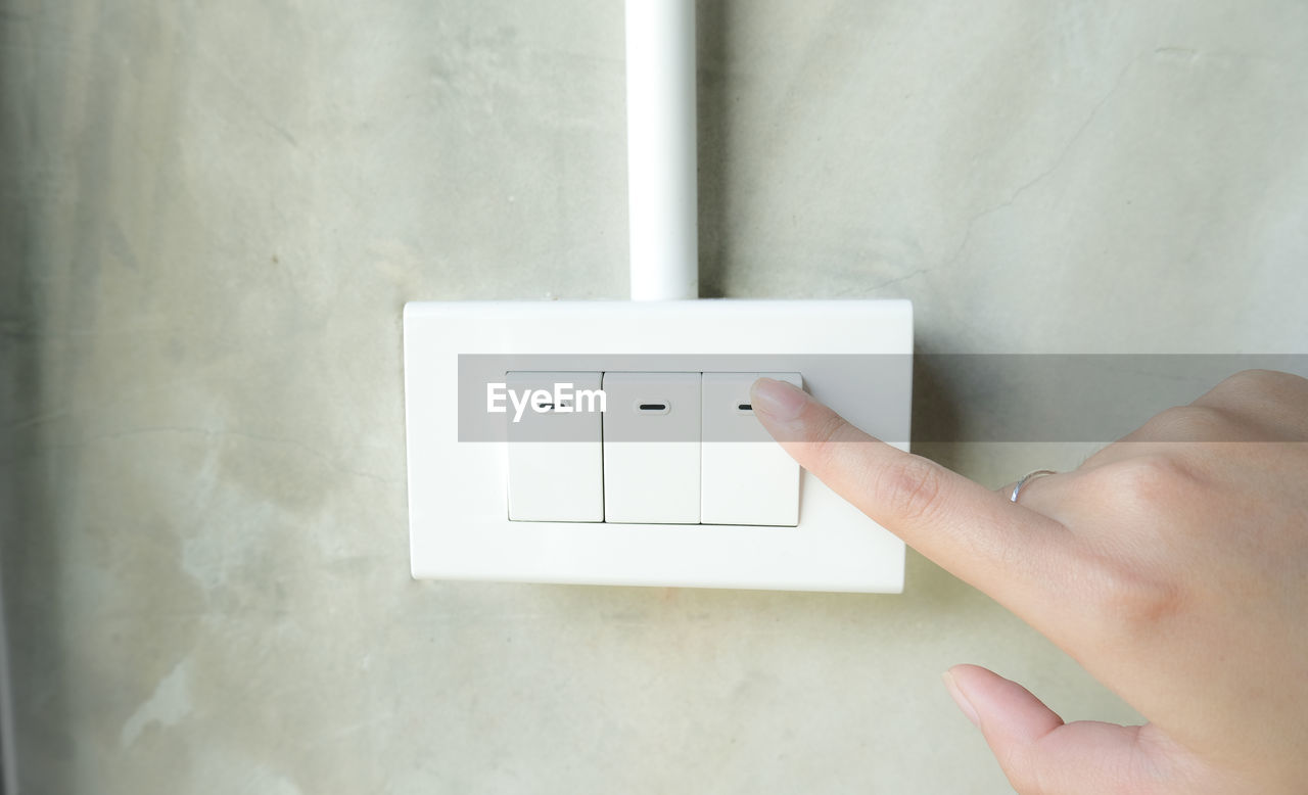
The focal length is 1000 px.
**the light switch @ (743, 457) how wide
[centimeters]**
1.9 centimeters

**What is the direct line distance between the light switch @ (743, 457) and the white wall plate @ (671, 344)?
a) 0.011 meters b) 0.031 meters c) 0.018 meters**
b)

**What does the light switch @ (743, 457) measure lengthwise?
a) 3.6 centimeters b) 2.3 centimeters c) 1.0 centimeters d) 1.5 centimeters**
a)

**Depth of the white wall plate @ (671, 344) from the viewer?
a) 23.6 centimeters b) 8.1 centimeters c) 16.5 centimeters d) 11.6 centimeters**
a)

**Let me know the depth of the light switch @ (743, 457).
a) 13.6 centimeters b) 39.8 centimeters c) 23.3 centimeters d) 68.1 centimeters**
c)

